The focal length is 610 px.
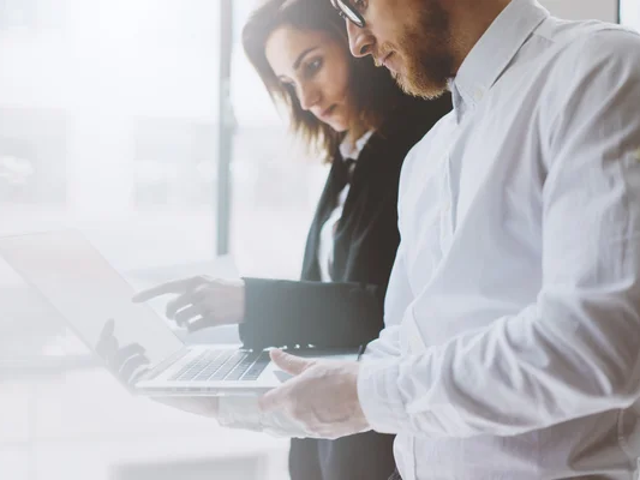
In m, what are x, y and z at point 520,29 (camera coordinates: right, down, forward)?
(0.23, -0.25, 0.71)

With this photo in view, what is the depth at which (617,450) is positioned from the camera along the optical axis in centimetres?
64

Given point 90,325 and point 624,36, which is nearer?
point 624,36

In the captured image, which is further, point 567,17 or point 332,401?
point 567,17

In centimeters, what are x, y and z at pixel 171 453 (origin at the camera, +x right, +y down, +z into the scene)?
(-49, 70, 200)

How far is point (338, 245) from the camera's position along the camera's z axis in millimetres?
1307

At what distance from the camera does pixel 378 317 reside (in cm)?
130

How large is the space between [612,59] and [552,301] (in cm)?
24

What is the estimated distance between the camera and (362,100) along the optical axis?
1.41 meters

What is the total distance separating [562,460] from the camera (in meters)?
0.63

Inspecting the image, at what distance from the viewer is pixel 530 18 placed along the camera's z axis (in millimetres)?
712

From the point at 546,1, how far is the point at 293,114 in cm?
93

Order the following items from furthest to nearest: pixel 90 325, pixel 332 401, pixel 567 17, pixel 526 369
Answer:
pixel 567 17 → pixel 90 325 → pixel 332 401 → pixel 526 369

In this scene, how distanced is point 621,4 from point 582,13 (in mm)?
116

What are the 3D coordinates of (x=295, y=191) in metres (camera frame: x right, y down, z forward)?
(-0.08, -0.16, 2.01)

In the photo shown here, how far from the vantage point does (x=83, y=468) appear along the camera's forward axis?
6.34 ft

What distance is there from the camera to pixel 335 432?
733mm

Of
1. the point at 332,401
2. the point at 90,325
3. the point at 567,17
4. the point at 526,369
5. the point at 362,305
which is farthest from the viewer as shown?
the point at 567,17

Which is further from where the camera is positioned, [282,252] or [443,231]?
[282,252]

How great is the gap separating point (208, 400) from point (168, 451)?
114cm

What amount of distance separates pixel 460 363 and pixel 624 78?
0.30m

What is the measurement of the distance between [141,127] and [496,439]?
1676 millimetres

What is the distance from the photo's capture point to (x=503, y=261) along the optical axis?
65 cm
